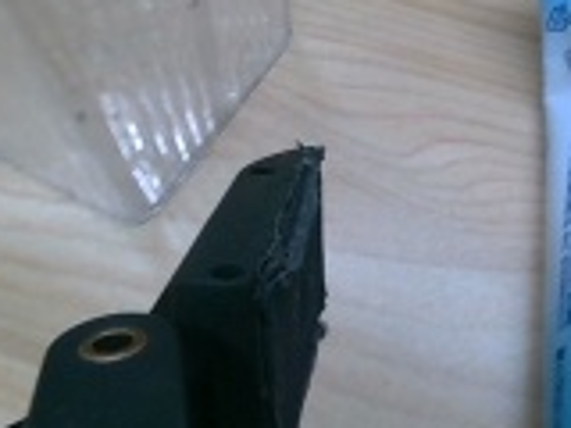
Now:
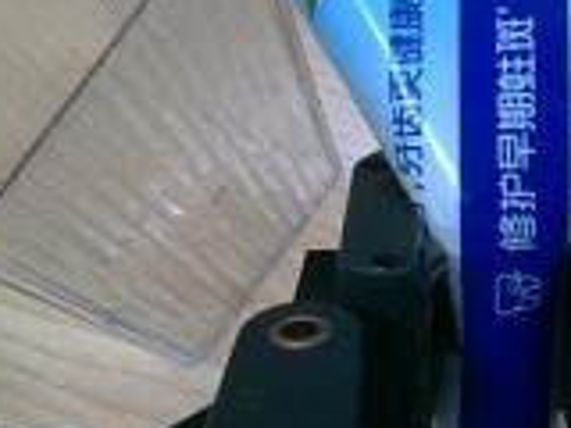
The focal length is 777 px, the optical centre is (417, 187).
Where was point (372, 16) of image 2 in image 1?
moved
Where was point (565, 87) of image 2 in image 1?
moved
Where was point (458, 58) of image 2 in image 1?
out of view
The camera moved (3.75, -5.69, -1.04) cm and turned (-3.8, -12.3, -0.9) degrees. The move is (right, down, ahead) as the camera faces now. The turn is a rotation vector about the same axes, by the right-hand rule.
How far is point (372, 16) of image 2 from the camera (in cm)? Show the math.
Same point in image 1: it moved, so can't triangulate
Depth ≈ 8.6 cm
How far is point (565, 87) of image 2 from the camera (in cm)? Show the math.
Same point in image 1: it moved, so can't triangulate
Depth ≈ 8.5 cm
